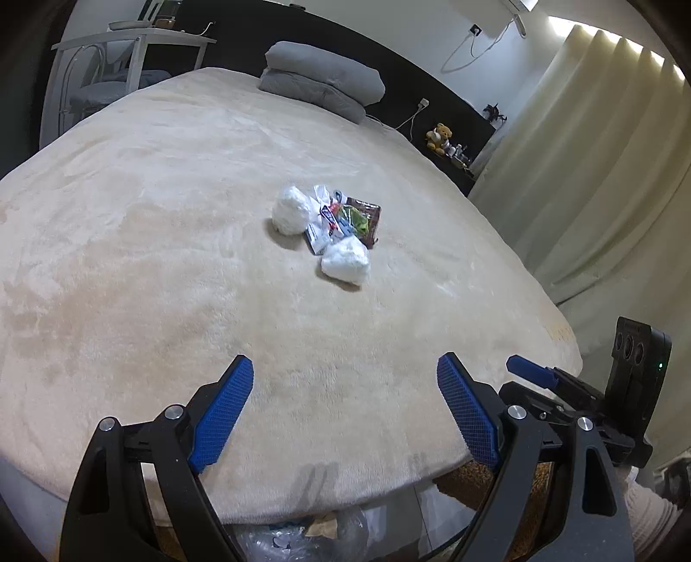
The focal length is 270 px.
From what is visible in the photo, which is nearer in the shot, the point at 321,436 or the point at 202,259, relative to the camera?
the point at 321,436

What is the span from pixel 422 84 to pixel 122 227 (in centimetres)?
216.7

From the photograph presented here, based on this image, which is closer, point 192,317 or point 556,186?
point 192,317

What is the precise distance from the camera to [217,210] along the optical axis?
26.4 cm

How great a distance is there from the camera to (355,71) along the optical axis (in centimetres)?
110.2

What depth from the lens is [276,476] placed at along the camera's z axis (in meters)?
0.150

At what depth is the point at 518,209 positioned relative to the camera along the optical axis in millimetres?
1544

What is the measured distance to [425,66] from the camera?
1.443m

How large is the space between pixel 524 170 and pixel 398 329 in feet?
6.429

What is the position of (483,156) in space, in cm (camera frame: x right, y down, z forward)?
(125.0, -121.4, 199.8)

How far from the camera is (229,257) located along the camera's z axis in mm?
228

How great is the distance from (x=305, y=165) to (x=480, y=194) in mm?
1915

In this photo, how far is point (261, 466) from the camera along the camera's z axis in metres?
0.149

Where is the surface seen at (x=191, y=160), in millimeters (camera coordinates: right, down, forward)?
(-227, -187, 309)

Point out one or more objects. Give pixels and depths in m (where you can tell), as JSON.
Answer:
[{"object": "cream blanket", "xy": [151, 260], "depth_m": 0.174}, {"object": "white printed wrapper", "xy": [324, 225], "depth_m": 0.307}, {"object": "green wrapper", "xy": [355, 218], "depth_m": 0.331}, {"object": "curtain", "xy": [605, 151]}]

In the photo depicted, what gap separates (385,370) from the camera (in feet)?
0.803

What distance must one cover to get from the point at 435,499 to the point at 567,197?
170.9 cm

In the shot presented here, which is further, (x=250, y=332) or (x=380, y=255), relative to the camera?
(x=380, y=255)
